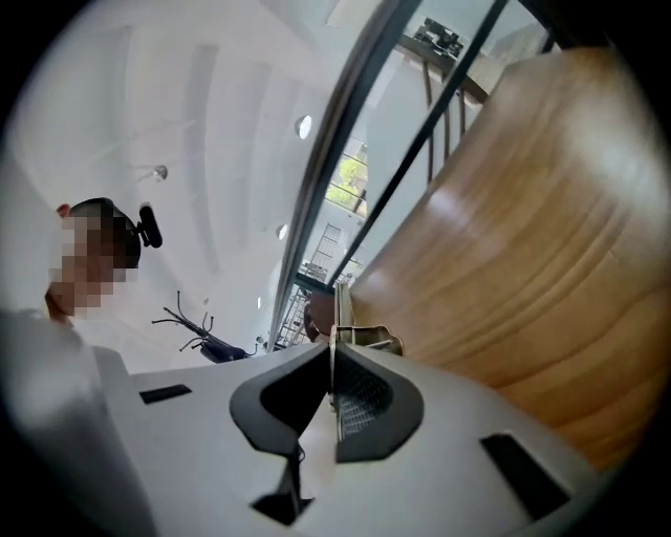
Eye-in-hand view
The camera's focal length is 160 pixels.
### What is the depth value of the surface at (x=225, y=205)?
3.59 m

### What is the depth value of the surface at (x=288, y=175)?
5.70 m

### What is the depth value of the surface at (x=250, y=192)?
4.25 m

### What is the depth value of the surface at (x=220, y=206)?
3.44 m

